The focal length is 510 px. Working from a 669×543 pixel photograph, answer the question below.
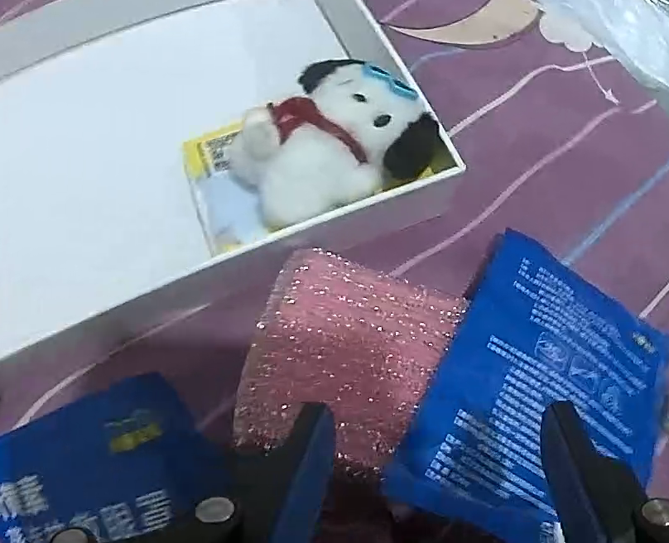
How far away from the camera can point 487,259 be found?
0.21 m

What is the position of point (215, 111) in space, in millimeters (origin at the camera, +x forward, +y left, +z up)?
(245, 62, 80)

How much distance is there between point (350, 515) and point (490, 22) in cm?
26.6

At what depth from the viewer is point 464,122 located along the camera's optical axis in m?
0.23

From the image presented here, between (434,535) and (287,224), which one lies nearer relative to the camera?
(434,535)

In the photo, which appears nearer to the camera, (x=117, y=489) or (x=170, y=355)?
(x=117, y=489)

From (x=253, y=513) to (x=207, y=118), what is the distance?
0.21m

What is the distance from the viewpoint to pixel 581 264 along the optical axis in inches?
7.95

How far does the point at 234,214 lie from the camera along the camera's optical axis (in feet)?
0.65

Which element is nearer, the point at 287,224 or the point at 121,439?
the point at 121,439

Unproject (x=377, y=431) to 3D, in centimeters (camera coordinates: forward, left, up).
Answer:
(14.9, -1.2, -4.9)

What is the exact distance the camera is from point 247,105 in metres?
0.25

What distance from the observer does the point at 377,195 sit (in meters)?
0.18

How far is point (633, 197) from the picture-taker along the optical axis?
0.22m

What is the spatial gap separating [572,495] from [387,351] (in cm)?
9.0

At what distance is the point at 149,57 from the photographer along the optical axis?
0.846ft

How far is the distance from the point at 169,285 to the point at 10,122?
172 mm

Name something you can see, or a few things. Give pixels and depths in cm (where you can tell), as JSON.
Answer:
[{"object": "white plush dog", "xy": [324, 145], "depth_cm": 18.2}, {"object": "clear plastic bag", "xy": [615, 7]}, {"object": "blue packet", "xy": [539, 379], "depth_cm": 16.2}]
